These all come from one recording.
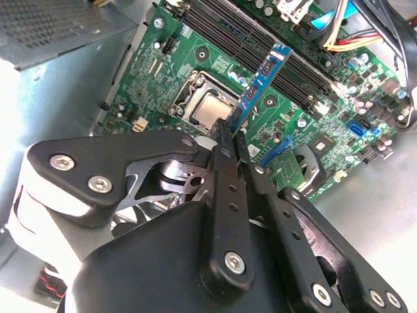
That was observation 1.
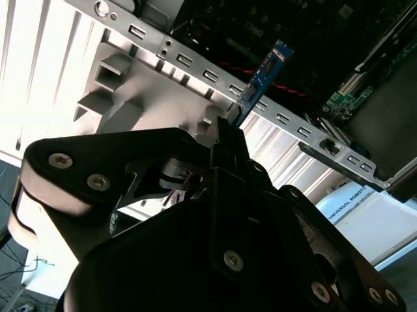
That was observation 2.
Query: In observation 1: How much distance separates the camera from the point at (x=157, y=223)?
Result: 3.0 inches
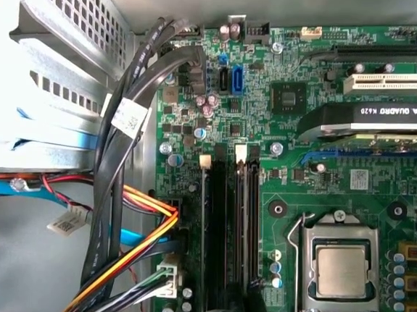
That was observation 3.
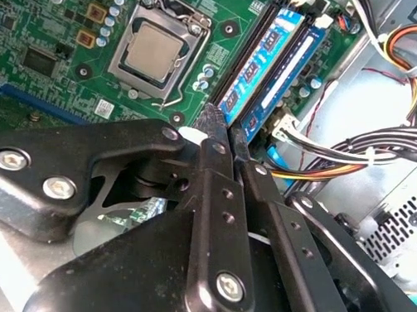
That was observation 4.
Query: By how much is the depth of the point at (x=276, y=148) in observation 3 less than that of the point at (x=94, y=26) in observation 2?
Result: 6.1 inches
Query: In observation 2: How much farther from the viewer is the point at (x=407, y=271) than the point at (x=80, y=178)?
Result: 78.6 inches
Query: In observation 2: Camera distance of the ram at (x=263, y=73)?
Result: 5.7 inches
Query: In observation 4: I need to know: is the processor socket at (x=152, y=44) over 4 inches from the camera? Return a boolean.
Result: true
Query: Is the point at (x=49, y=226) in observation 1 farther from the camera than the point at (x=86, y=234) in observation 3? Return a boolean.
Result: false
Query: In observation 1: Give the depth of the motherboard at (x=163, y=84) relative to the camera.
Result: 9.3 inches
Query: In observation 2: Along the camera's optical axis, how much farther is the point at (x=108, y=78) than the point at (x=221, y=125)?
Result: 7.4 inches
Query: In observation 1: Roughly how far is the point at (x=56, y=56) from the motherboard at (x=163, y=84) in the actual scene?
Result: 5.0 inches
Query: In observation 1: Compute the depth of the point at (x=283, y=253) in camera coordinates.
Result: 3.1 inches
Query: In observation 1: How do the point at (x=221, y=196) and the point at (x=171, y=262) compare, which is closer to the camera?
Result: the point at (x=171, y=262)
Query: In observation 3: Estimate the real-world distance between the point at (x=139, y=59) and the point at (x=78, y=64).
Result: 1.1 inches
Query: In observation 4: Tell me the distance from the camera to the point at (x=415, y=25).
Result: 7.8 inches
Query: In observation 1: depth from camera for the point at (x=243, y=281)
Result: 2.5 inches
